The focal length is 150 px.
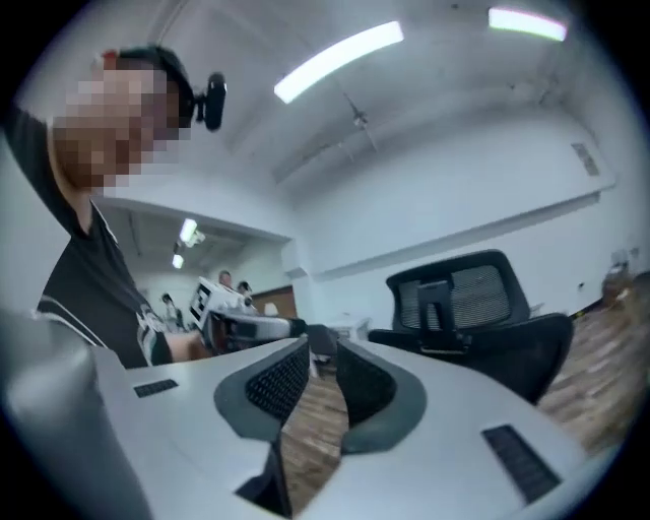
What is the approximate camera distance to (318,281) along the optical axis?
7.429ft

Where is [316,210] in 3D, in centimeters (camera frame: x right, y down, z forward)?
(-13.6, -74.9, 224.4)

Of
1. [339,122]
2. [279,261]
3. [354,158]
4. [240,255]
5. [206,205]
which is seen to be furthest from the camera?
[240,255]

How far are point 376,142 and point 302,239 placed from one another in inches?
69.69

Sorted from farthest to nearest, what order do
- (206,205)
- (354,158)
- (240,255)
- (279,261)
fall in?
(240,255)
(279,261)
(354,158)
(206,205)

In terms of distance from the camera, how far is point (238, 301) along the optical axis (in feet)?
0.769

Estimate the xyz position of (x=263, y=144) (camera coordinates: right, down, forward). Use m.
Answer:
(-0.836, -1.568, 1.705)

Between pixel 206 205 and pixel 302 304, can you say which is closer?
pixel 206 205

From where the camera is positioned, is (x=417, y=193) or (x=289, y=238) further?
(x=289, y=238)

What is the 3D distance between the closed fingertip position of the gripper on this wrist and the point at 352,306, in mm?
1990

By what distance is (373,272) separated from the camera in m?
1.855

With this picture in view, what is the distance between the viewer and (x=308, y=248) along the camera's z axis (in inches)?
90.21

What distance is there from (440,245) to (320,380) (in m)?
2.124

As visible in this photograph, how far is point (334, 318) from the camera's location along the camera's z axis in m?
2.057

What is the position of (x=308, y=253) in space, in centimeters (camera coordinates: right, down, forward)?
(-25.8, -10.4, 229.3)

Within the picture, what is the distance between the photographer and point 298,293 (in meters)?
2.298

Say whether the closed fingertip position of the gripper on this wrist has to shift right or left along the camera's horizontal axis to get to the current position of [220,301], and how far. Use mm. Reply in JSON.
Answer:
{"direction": "left", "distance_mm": 156}

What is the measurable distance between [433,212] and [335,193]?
4.231 ft

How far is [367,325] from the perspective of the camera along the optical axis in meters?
1.836

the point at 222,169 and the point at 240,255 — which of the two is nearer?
the point at 222,169

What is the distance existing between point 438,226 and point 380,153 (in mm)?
1217

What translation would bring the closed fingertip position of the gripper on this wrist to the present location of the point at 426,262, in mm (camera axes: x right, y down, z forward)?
(1115, -29, 1405)

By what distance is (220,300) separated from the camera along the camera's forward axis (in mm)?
209

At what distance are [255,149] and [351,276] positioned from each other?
7.230 ft

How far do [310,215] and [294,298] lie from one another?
1370 mm

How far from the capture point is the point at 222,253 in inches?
158.65

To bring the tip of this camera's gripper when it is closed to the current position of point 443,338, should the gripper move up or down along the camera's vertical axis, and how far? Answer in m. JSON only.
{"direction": "down", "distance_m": 0.087}
